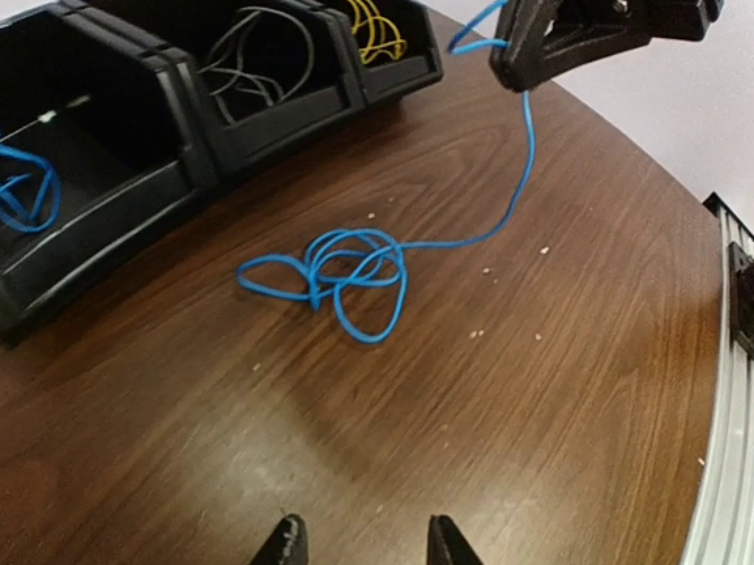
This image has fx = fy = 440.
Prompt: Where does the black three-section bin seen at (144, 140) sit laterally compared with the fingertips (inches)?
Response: Left: 4.4 in

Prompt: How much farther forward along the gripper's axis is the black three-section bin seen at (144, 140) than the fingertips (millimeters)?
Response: Around 145 mm

